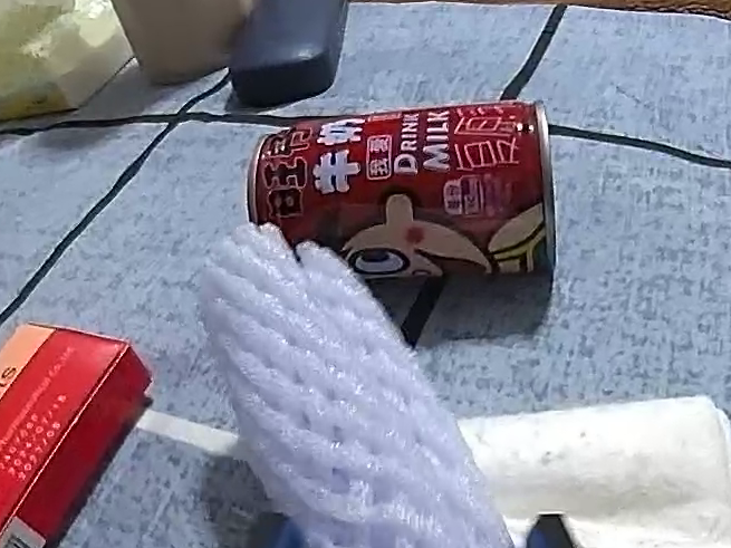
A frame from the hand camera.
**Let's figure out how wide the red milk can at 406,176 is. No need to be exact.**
0.05 m.

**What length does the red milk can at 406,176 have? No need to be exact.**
0.09 m.

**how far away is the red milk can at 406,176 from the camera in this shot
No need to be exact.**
0.18 m.

